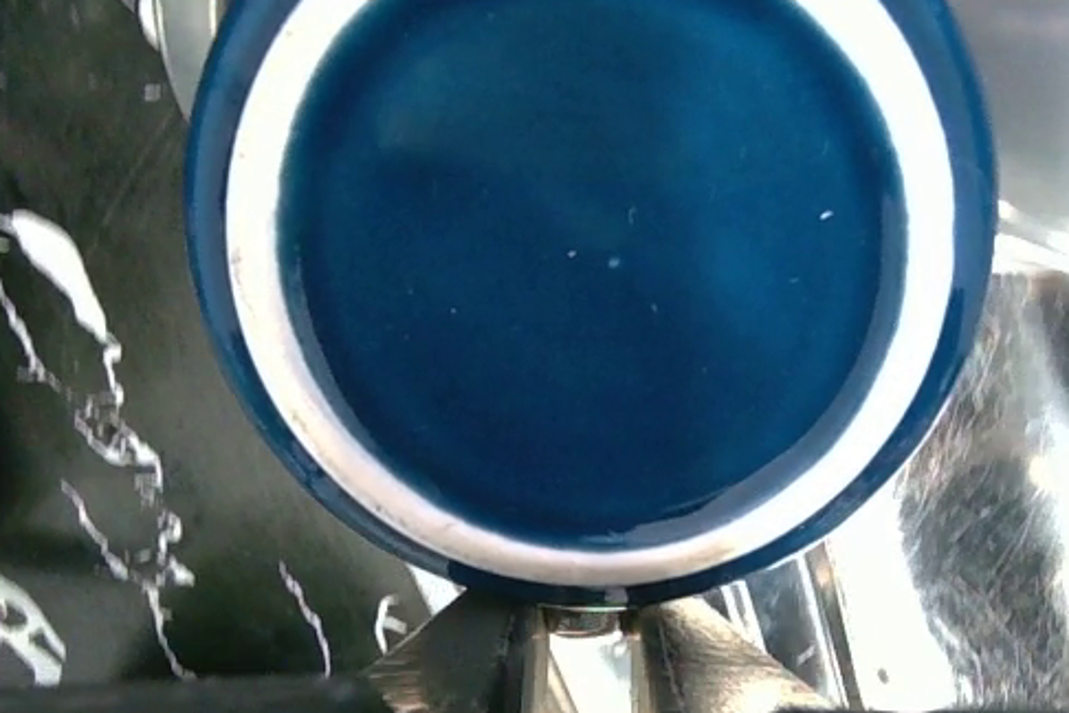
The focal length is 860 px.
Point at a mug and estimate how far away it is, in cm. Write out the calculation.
Pixel: (592, 203)
Opposite edges: (192, 254), (990, 254)
Span in the image = 990 - 192 = 798 px
True span: about 7.7 cm
Distance from the camera = focal length * true span / span in the image = 860 * 7.7 / 798 = 8.3 cm
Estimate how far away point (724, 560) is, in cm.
9.5
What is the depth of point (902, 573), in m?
0.205
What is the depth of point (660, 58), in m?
0.078
